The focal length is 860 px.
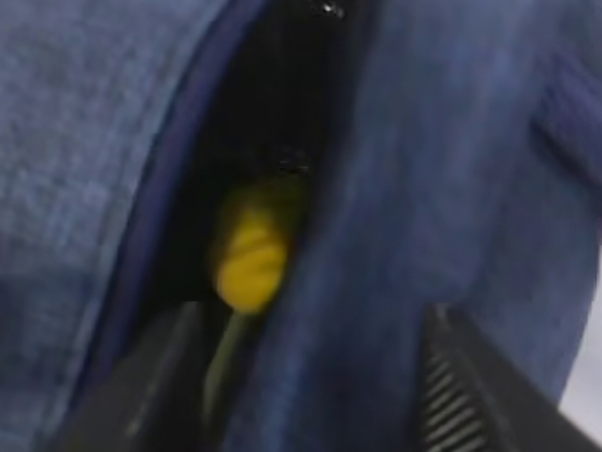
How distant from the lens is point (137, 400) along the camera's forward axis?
0.092 meters

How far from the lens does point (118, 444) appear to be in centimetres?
8.5

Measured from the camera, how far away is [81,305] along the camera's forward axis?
122 mm

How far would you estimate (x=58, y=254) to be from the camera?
0.122 meters

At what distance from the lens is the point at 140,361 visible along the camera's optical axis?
0.330ft

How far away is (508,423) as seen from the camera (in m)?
0.087

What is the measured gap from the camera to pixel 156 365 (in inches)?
3.93

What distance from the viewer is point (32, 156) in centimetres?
12.3

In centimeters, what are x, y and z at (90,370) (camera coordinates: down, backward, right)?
(2.0, -12.4, -3.0)

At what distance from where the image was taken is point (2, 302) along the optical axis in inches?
4.96

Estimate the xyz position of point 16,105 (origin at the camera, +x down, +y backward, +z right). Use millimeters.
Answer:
(-17, -124, -41)
